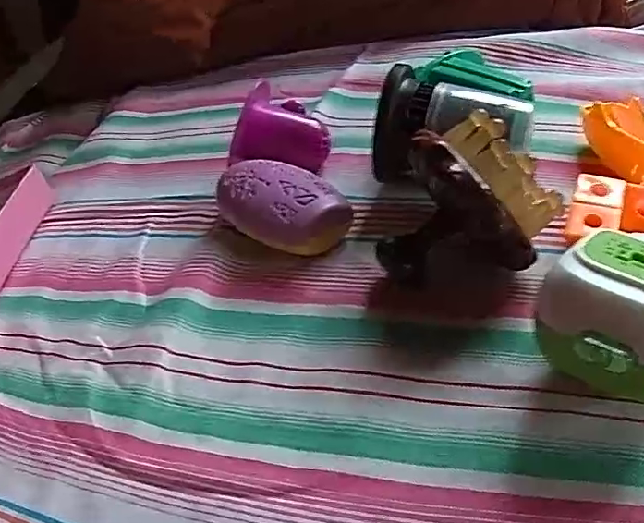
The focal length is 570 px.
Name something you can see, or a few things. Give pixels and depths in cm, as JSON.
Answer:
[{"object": "green-and-white toy", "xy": [625, 315], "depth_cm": 12.9}, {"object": "purple toy", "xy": [282, 204], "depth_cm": 23.5}]

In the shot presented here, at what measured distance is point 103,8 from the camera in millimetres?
435

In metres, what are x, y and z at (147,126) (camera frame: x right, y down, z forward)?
(-0.129, -0.105, 0.399)

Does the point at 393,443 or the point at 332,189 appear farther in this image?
the point at 332,189

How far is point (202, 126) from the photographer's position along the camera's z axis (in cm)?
37.3

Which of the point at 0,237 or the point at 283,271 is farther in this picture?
the point at 0,237

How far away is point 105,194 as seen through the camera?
0.34m

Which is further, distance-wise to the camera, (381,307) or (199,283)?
(199,283)

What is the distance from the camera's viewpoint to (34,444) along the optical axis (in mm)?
202

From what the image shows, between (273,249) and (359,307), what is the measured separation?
58 mm

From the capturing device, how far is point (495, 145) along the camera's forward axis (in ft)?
0.64

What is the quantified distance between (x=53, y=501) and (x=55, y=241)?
17.6cm

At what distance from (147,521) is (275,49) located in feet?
1.21

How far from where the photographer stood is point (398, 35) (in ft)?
1.35

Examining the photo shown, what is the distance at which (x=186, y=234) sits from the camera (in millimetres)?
280

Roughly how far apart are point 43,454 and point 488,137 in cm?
20.3

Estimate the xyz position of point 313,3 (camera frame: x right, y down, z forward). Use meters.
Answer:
(-0.016, -0.201, 0.407)

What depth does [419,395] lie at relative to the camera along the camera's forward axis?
0.579 ft
